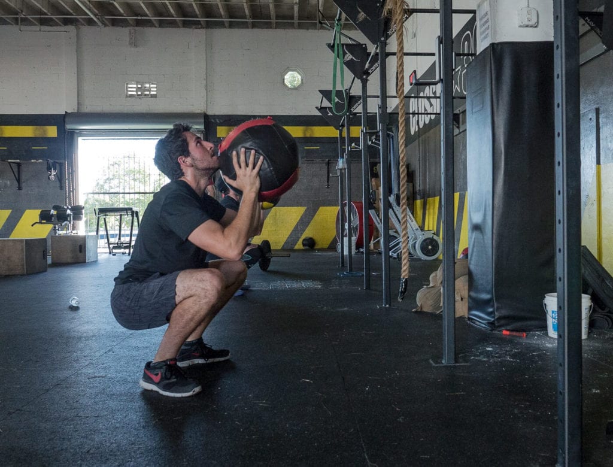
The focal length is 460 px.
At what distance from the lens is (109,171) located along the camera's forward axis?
30.2ft

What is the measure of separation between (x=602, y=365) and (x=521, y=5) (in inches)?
71.4

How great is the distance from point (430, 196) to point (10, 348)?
559cm

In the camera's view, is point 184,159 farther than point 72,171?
No

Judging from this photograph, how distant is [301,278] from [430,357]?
282 cm

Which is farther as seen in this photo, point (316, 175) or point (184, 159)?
point (316, 175)

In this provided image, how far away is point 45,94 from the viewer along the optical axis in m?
8.70

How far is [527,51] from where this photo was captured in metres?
2.37

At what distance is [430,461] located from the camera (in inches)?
44.4

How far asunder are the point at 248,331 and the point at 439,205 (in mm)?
4350

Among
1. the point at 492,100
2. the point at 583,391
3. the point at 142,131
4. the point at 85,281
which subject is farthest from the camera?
the point at 142,131

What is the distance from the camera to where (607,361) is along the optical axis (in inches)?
72.9

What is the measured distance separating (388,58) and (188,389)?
8.01m

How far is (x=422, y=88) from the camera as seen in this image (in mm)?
6523

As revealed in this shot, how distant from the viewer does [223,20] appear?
8680 millimetres

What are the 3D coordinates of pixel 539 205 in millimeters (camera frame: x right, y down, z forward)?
(1198, -143, 2361)

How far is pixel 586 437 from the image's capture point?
1231mm

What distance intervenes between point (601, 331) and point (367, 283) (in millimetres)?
1821

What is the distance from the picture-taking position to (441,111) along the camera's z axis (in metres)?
1.88

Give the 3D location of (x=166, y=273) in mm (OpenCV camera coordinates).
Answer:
(-544, 155, 1784)

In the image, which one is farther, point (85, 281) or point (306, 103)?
point (306, 103)

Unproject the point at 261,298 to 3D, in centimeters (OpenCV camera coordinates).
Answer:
(-35, 51, 357)

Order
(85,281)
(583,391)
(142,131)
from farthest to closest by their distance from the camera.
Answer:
(142,131)
(85,281)
(583,391)
